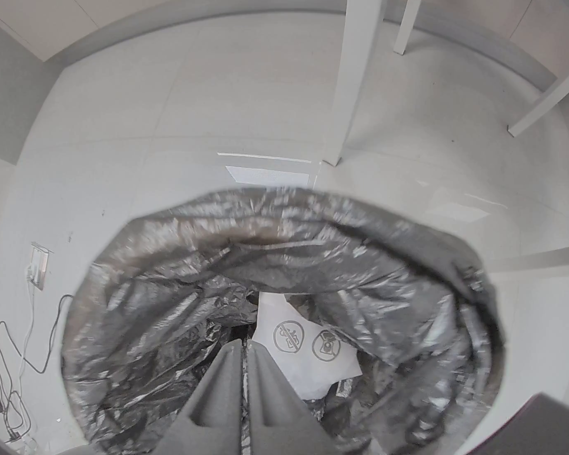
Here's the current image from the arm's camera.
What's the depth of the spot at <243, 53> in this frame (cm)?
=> I'd say 42.1 cm.
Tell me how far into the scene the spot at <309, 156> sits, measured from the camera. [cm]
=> The camera is 36.3 cm from the spot at <309, 156>.
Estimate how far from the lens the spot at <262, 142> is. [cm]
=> Around 37.2 cm.
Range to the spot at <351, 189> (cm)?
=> Maybe 35.1 cm.
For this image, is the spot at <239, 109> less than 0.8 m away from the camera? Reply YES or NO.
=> YES.
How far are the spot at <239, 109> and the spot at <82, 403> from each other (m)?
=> Estimated: 0.474 m.
